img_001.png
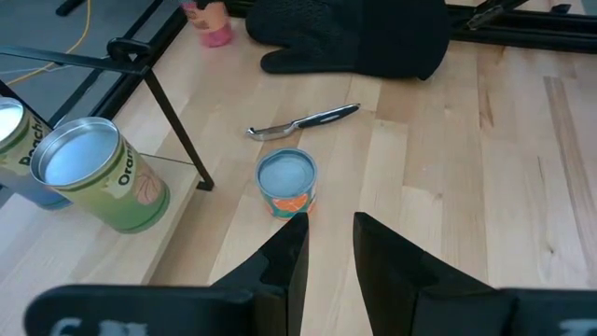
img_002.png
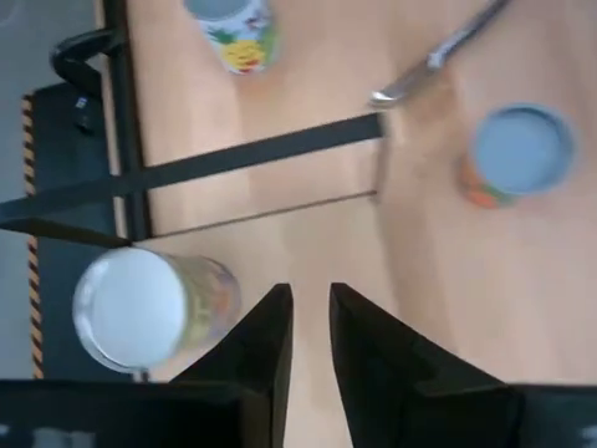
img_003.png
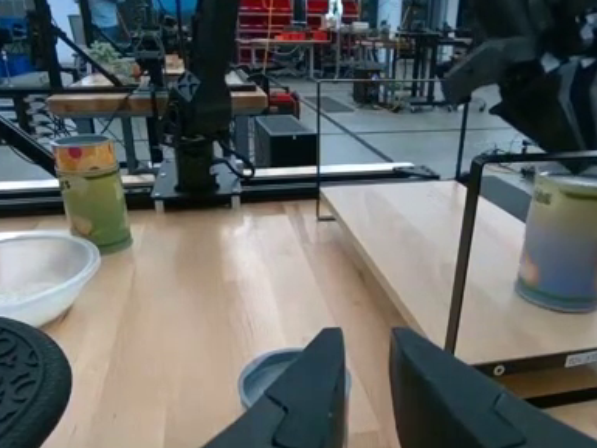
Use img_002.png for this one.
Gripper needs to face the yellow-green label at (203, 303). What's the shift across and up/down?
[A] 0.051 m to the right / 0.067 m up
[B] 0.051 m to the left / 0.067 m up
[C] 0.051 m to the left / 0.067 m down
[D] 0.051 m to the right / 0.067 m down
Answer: C
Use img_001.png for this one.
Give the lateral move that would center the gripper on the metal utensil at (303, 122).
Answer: 0.008 m to the left
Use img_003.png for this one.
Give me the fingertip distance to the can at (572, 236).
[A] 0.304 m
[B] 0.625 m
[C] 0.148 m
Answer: A
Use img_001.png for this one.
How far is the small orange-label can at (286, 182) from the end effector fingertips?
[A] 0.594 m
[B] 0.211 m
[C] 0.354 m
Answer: B
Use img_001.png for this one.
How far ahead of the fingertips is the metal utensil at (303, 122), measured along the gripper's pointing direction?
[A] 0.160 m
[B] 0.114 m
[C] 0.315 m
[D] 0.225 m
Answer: C
